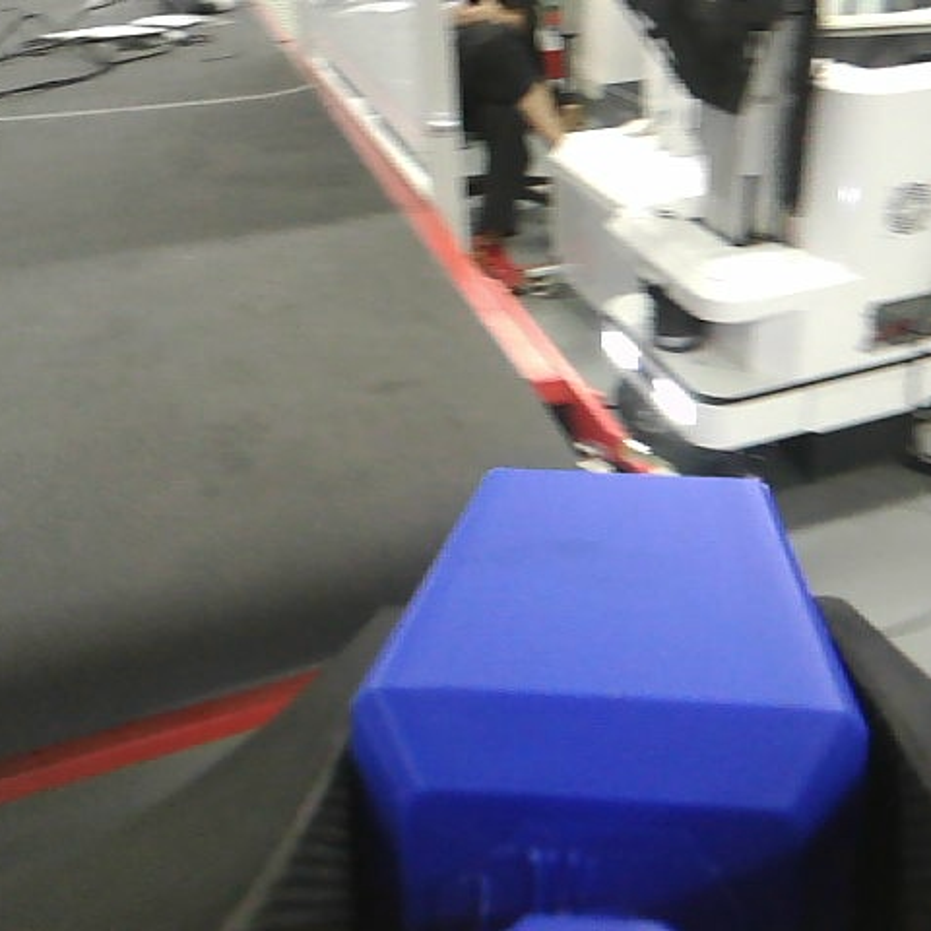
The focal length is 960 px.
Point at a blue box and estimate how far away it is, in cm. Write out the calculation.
Location: (609, 722)
Edge pixels: (357, 700), (852, 700)
Size in the image = 852 - 357 = 495 px
True size: about 4.4 cm
Distance = focal length * true size / size in the image = 960 * 4.4 / 495 = 8.5 cm
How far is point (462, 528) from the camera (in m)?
0.12
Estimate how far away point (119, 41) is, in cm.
211.8
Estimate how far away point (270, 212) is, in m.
1.09
